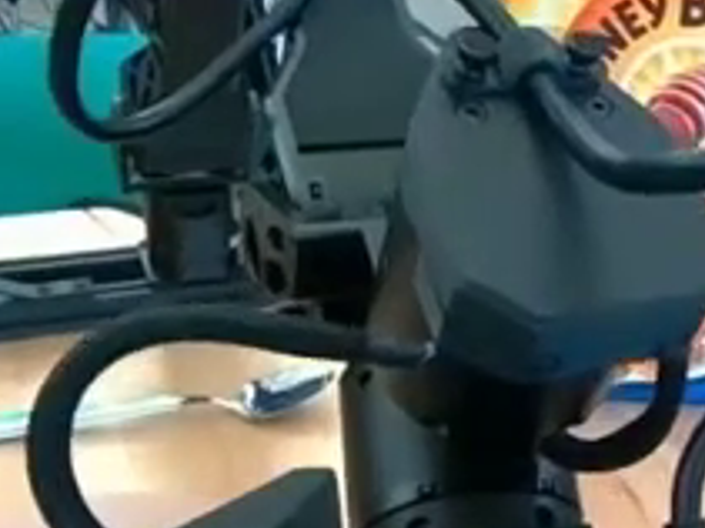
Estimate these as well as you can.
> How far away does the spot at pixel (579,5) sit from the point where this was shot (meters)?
Maybe 0.539 m.
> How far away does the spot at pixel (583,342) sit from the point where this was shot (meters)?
Maybe 0.192 m.
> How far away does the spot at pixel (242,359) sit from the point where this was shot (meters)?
Maybe 0.705 m.
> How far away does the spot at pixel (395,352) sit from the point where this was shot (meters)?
Maybe 0.225 m.
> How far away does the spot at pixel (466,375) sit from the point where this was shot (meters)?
Maybe 0.215 m.
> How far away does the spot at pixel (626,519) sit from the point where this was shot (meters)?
Maybe 0.545 m.
